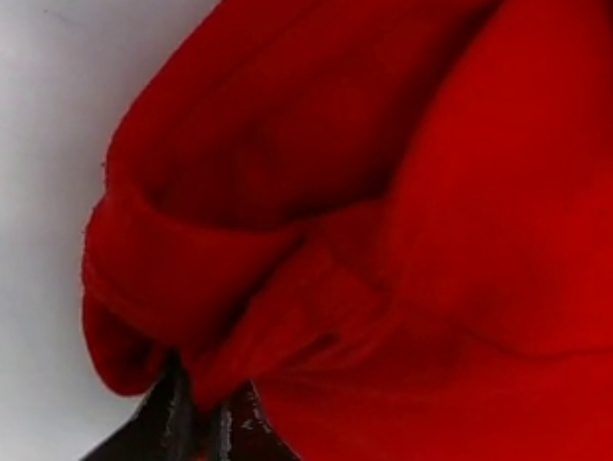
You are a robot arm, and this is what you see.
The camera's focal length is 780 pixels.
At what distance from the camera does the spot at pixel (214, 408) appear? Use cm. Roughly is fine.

11 centimeters.

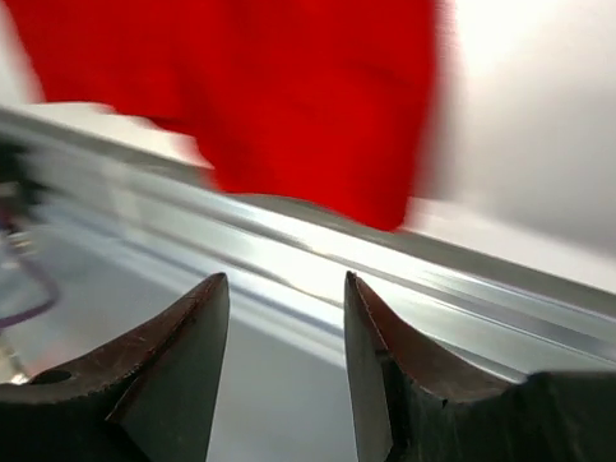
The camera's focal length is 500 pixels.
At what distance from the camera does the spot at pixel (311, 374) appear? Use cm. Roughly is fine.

28 centimeters.

